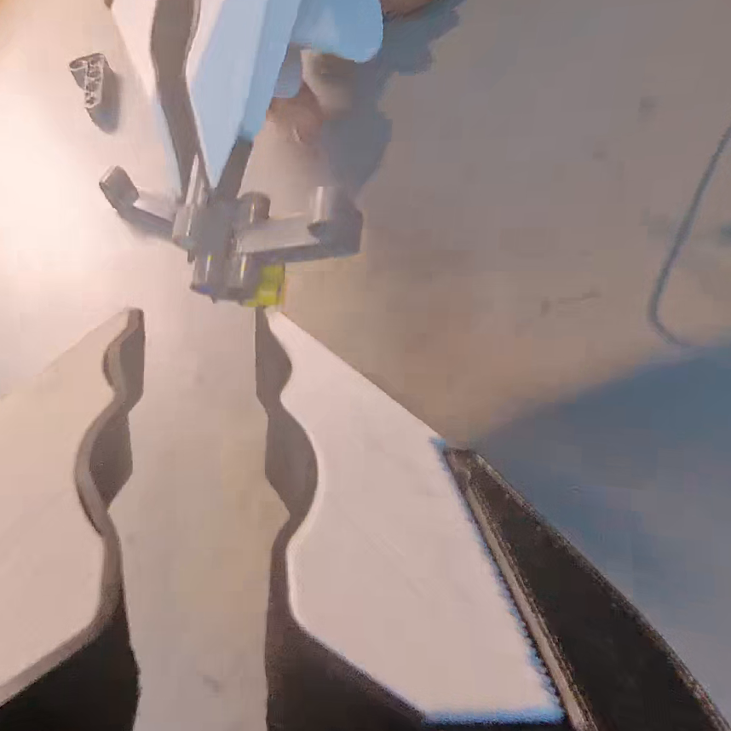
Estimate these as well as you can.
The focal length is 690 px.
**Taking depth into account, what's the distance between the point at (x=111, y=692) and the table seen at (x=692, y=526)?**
approx. 139 millimetres

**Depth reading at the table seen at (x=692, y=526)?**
approx. 169 millimetres

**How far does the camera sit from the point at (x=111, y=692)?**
approx. 67 millimetres

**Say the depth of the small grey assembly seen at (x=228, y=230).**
approx. 153 millimetres

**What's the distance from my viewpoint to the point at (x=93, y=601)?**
approx. 68 millimetres

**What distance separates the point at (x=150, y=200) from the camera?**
approx. 220 millimetres

